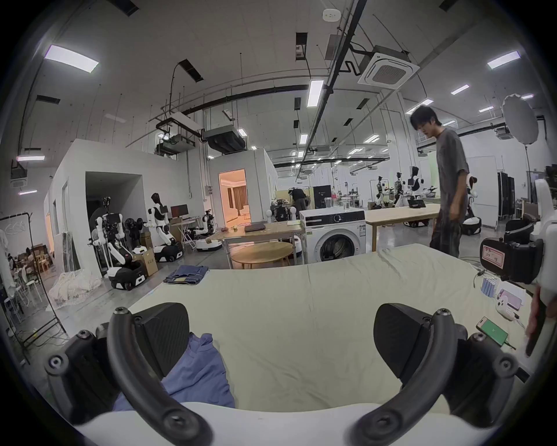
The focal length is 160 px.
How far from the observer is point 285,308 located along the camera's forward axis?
0.640m

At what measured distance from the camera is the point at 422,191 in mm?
3107

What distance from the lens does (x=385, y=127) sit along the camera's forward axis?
17.220ft

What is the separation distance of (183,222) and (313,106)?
4.817m

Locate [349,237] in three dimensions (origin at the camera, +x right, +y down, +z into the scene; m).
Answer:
(0.659, 0.131, 1.446)

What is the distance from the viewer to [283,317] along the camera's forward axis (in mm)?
585

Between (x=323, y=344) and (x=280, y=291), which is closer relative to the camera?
(x=323, y=344)

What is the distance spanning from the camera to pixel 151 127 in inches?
144.39

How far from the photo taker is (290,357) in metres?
0.384

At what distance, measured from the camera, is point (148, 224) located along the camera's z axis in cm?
288.6

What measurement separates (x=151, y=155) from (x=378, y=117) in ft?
29.285

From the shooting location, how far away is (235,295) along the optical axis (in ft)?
2.547

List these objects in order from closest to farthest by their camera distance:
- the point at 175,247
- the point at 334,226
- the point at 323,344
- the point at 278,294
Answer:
the point at 323,344, the point at 278,294, the point at 334,226, the point at 175,247

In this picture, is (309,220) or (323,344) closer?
(323,344)

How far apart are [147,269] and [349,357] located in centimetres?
319.2

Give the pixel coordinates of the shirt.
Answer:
(199, 370)

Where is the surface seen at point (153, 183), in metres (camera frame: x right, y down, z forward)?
(-3.844, -1.216, 4.034)

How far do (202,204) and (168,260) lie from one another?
3.059m
